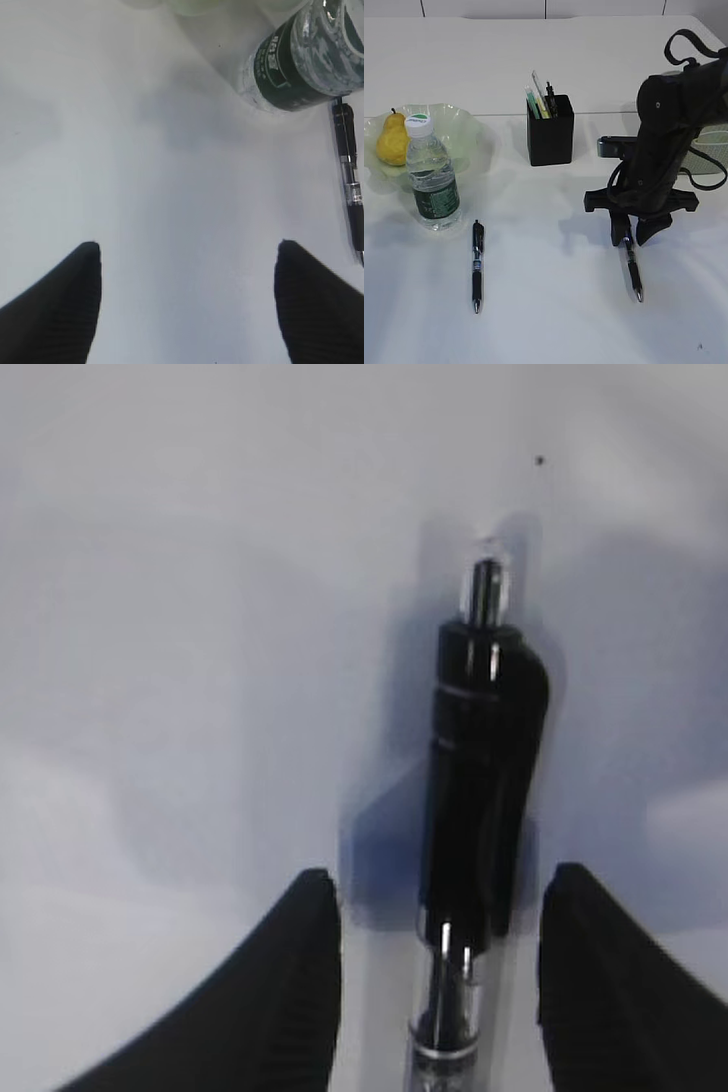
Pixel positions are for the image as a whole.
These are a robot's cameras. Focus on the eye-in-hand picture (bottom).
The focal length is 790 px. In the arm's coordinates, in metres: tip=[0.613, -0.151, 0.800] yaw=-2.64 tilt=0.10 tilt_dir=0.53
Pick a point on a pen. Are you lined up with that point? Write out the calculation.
Pen: at (472, 836)
Going straight down, the gripper lands at: (434, 890)
Gap right in the image ≈ 0.005 m
Gap up in the image ≈ 0.012 m
Image right, in the arm's axes = (cos(yaw), sin(yaw)) = (cos(-2.64), sin(-2.64)) = (-0.877, -0.481)
Image up, in the arm's axes = (-sin(yaw), cos(yaw)) = (0.481, -0.877)
Move = gap right × image right + gap up × image up = 0.005 × (-0.877, -0.481) + 0.012 × (0.481, -0.877) = (0.001, -0.013) m
New position = tip + move = (0.613, -0.151) + (0.001, -0.013) = (0.614, -0.164) m
Distance to move = √(0.001² + (-0.013)²) = 0.013 m
Lined up (within 0.02 m)? 0.013 < 0.02, so yes
